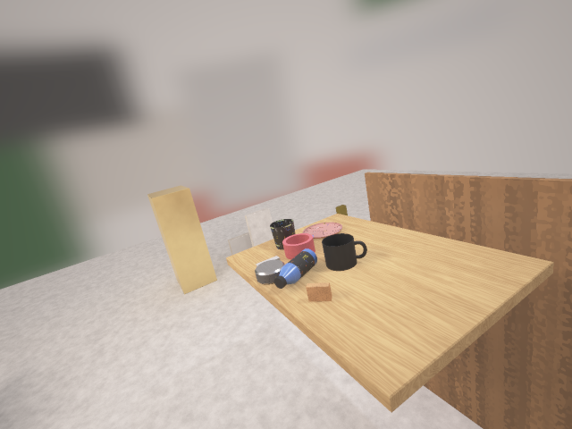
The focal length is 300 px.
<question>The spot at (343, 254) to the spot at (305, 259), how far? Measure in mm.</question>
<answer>Approximately 102 mm</answer>
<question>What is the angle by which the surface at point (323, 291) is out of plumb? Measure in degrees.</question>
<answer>Approximately 1°</answer>
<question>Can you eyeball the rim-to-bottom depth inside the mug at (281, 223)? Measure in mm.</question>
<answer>Approximately 78 mm</answer>
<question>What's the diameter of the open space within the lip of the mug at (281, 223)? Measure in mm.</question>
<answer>Approximately 81 mm</answer>
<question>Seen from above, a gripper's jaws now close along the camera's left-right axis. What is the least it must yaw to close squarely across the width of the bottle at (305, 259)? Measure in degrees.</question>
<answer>Approximately 40°</answer>
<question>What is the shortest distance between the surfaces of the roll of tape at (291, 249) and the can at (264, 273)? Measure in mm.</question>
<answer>Approximately 63 mm</answer>
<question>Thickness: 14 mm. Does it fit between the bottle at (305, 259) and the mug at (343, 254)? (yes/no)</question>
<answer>Yes</answer>
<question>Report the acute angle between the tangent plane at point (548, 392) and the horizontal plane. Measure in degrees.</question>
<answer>Approximately 90°</answer>
